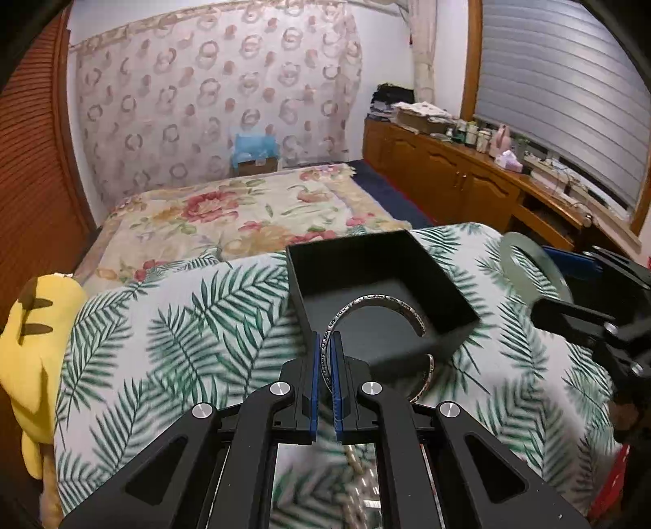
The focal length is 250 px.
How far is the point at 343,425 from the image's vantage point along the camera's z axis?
0.07 meters

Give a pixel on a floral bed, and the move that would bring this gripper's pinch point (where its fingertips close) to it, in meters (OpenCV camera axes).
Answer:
(244, 216), offset (-0.313, -0.272, 0.792)

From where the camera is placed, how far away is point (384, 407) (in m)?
0.07

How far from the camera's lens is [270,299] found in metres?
0.25

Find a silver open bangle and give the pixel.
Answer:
(381,300)

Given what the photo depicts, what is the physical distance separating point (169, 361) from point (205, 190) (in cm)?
113.5

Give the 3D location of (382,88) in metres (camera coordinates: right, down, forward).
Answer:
(0.483, -1.575, 1.620)

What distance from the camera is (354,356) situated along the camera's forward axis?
0.20 m

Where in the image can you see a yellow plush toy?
(33, 326)

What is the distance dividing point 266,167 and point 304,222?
103.6 centimetres

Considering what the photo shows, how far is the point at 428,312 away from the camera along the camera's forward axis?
8.98 inches

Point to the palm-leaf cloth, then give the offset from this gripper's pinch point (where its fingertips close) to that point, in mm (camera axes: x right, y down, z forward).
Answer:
[171, 346], offset (-143, 30, 66)

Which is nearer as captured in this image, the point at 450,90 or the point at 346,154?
the point at 450,90

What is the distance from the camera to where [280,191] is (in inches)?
43.20

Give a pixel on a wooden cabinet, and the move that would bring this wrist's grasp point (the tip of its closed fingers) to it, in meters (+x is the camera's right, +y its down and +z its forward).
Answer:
(468,179), offset (0.822, -0.593, 1.055)

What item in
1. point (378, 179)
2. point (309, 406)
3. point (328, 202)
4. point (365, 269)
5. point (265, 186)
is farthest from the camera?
point (378, 179)

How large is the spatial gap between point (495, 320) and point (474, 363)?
71 millimetres

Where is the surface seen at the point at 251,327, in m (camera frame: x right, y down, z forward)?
(-0.067, 0.047, 0.220)

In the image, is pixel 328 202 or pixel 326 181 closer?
pixel 328 202

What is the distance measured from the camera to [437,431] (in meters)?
0.06

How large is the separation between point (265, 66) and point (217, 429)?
209.4cm

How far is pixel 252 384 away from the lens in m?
0.18

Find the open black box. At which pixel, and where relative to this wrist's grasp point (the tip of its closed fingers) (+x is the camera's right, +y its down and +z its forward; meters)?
(379, 265), offset (0.057, -0.047, 0.129)
